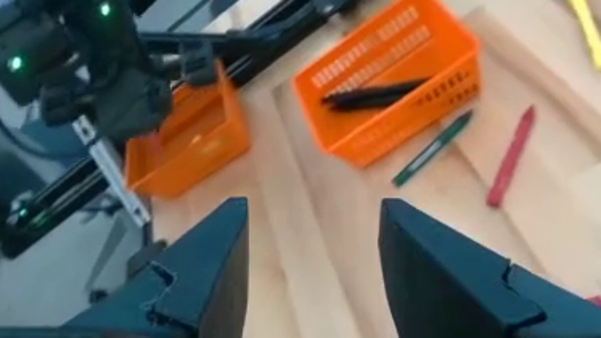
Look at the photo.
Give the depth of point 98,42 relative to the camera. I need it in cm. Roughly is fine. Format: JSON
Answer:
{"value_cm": 44}
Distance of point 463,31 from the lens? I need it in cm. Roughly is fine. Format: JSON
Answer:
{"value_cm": 41}
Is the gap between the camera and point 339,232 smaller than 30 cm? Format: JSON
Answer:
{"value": false}
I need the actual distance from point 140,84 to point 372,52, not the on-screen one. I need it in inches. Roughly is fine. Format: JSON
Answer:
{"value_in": 9}
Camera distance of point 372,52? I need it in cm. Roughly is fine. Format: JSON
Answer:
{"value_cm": 50}
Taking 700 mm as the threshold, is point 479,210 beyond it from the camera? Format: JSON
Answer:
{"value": false}
